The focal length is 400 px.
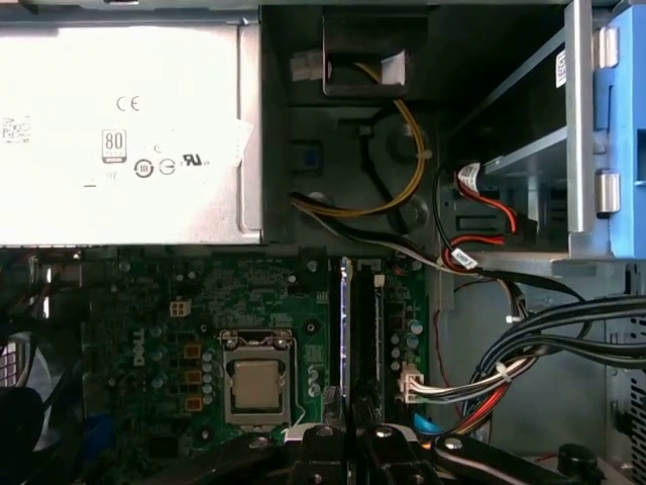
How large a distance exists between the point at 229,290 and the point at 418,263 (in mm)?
132

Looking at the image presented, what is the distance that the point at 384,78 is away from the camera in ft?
0.470

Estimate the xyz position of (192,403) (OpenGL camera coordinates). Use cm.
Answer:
(-8.9, -10.7, -27.4)

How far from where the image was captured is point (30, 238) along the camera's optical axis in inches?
5.42

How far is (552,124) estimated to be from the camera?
6.06 inches

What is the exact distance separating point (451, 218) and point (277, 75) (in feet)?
0.524

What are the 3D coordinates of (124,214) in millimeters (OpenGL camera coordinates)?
(-68, 11, -138)

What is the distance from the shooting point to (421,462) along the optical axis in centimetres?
9.0

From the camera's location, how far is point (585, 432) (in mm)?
302

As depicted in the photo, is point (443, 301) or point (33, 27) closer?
point (33, 27)

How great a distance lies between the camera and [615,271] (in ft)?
0.761

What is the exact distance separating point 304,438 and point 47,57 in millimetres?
150

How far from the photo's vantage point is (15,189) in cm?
13.7

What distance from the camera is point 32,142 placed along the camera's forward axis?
13.7 centimetres

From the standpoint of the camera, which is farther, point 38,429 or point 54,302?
point 54,302

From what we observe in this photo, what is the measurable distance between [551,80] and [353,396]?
0.464 feet

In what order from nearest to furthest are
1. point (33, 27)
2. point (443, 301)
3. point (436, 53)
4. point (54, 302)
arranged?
1. point (33, 27)
2. point (436, 53)
3. point (54, 302)
4. point (443, 301)

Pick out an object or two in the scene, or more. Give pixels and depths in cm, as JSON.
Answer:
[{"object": "CPU socket", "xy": [253, 384], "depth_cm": 27.3}, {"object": "silver power supply box", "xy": [122, 132], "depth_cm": 13.7}]
